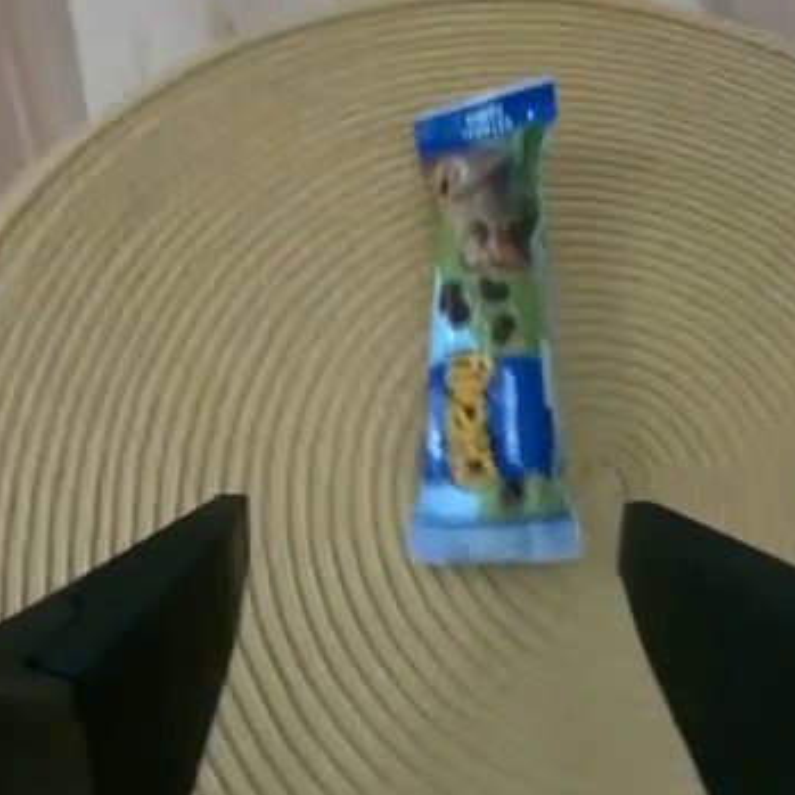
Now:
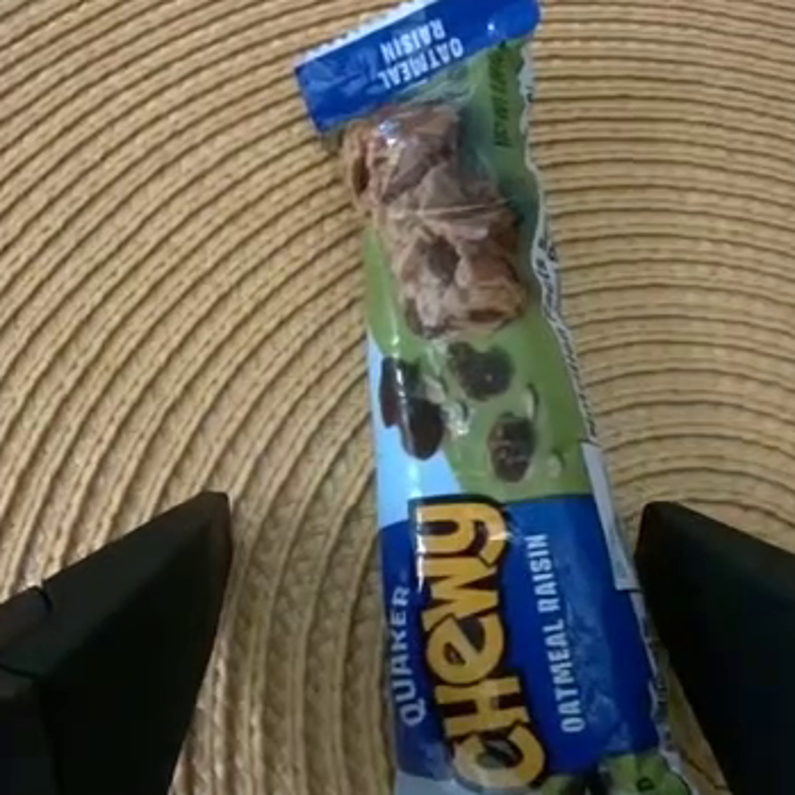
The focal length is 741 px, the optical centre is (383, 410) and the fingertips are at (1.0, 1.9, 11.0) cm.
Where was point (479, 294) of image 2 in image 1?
[499, 255]
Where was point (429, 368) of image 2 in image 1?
[466, 287]
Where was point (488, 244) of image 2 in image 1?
[507, 232]
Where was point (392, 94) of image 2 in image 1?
[468, 144]
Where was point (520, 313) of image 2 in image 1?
[520, 267]
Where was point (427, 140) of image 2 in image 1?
[483, 171]
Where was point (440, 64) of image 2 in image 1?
[497, 131]
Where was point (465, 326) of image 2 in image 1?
[489, 268]
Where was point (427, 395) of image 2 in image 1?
[463, 299]
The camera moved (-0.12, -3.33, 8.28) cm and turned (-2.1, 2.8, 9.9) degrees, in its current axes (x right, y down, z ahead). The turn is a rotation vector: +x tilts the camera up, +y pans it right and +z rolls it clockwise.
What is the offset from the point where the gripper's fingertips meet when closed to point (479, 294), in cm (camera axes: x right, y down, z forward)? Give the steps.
Match in image 1: (499, 255)
Lens distortion: small
Corrected for the turn = (499, 255) rotated by (2.1, -2.8, -9.9) degrees = (432, 213)
Disparity in y = 213 - 294 = -81 px
Pixels from centre = 213 - 410 = -197 px
Depth = (focal length × move down - pixels from centre × move ahead) / disparity = (741 × (-3.33) - (-197) × 8.28) / (-81) = (-2467.53 - (-1631.16)) / (-81) = -836.37 / (-81) = 10.3 cm
Right of the camera = (x - centre x) × depth / focal length = (479 - 383) × 10.3 / 741 = 1.3 cm
Down from the camera = (y - centre y) × depth / focal length = (294 - 410) × 10.3 / 741 = -1.6 cm
Offset = (right, down, depth) - fingertips = (1.3, -1.6, 10.3) - (1.0, 1.9, 11.0) = (0.3, -3.5, -0.7) cm
Between the fingers? no
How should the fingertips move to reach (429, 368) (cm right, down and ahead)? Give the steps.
Match in image 1: (466, 287)
Lens distortion: small
Corrected for the turn = (466, 287) rotated by (2.1, -2.8, -9.9) degrees = (405, 250)
Disparity in y = 250 - 368 = -118 px
Pixels from centre = 250 - 410 = -160 px
Depth = (focal length × move down - pixels from centre × move ahead) / disparity = (741 × (-3.33) - (-160) × 8.28) / (-118) = (-2467.53 - (-1324.8)) / (-118) = -1142.73 / (-118) = 9.7 cm
Right of the camera = (x - centre x) × depth / focal length = (429 - 383) × 9.7 / 741 = 0.6 cm
Down from the camera = (y - centre y) × depth / focal length = (368 - 410) × 9.7 / 741 = -0.5 cm
Offset = (right, down, depth) - fingertips = (0.6, -0.5, 9.7) - (1.0, 1.9, 11.0) = (-0.4, -2.4, -1.3) cm
Between the fingers? no
